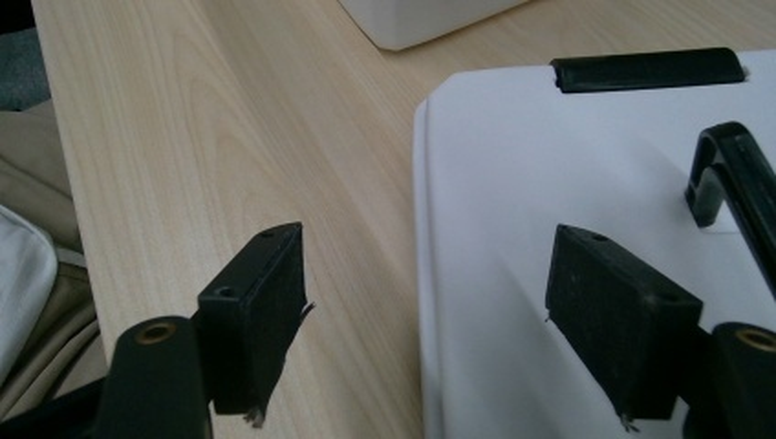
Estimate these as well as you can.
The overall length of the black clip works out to 0.068 m.
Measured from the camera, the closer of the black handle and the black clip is the black handle.
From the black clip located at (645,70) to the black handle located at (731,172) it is 0.079 m.
